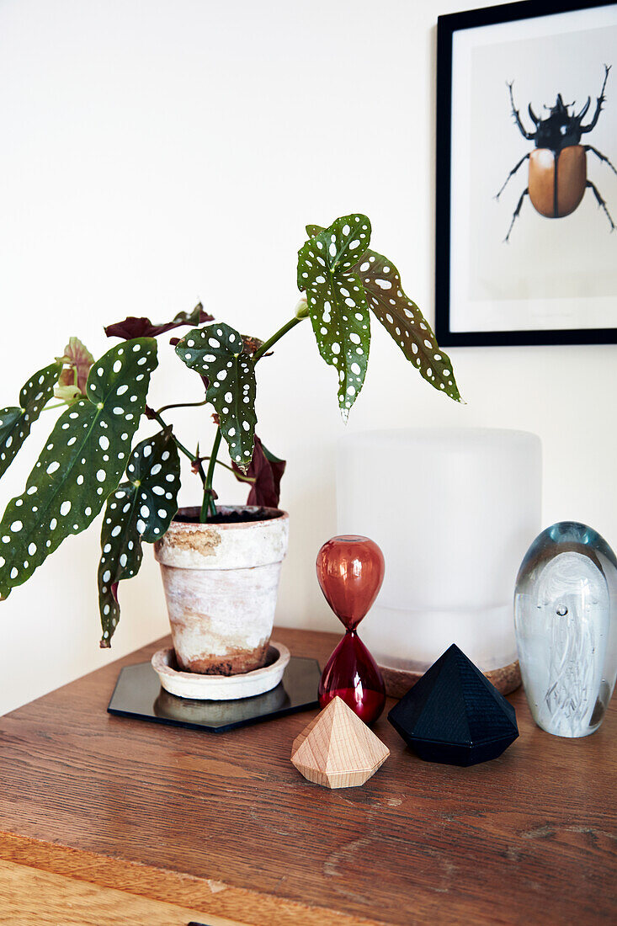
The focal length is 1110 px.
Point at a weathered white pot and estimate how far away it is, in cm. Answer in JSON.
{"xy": [221, 589], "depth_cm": 87.9}
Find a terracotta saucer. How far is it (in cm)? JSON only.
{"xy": [221, 683], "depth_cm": 89.2}
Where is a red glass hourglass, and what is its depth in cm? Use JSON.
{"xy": [350, 605], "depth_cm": 85.3}
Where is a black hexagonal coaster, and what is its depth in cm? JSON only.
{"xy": [213, 713], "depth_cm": 87.6}
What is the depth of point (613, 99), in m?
0.956
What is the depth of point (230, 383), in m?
0.797
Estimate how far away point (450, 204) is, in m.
1.025
